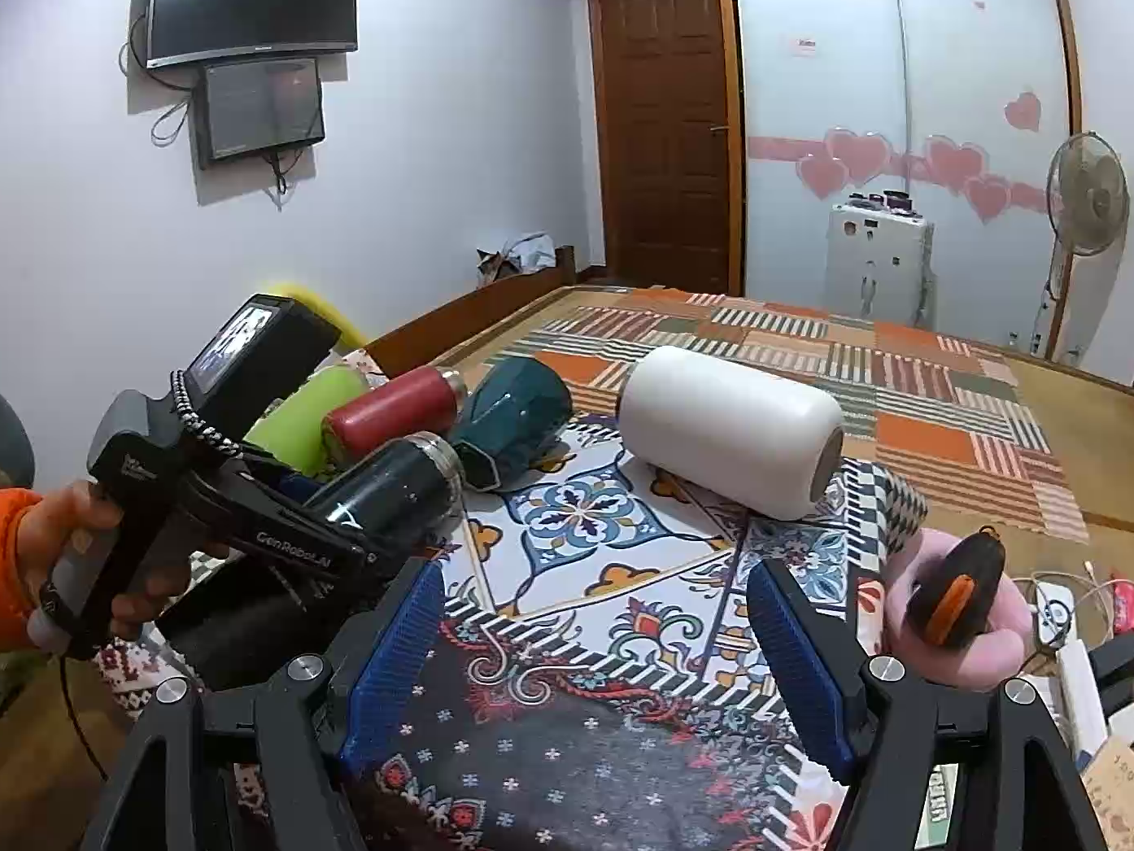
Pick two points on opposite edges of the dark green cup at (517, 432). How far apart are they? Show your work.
Real span ~ 6.7 cm
Edges: (470, 394), (543, 454)
Span in the image = sqrt((543 - 470)**2 + (454 - 394)**2) = 94 px
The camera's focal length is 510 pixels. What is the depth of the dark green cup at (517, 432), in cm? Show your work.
Depth = focal length * real span / span in the image = 510 * 6.7 / 94 = 36.4 cm
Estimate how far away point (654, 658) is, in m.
0.224
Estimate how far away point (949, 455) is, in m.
0.651
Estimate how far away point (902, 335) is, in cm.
108.9
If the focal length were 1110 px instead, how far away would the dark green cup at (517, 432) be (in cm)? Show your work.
Depth = focal length * real span / span in the image = 1110 * 6.7 / 94 = 79.1 cm
